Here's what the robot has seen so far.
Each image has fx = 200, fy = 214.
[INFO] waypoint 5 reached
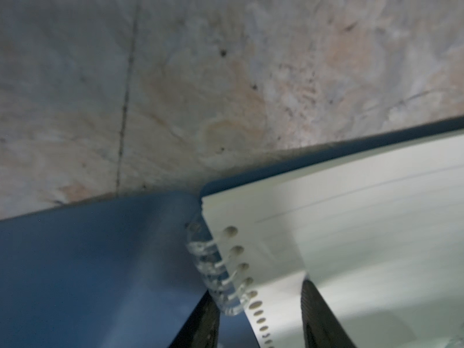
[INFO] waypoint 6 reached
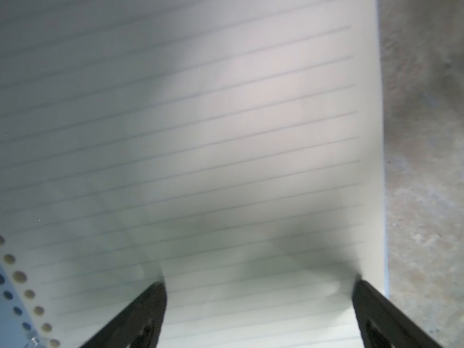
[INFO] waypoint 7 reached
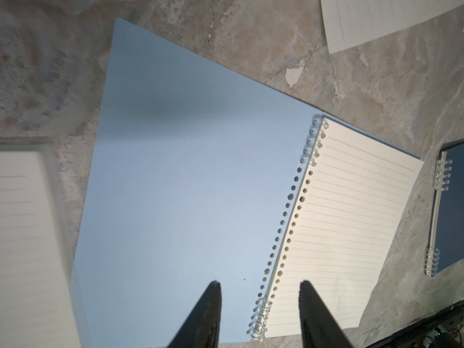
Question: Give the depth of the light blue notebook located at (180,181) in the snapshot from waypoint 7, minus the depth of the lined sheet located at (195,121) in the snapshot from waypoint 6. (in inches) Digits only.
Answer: 3.7

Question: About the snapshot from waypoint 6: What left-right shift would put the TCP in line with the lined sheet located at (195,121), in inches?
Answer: left 1.0

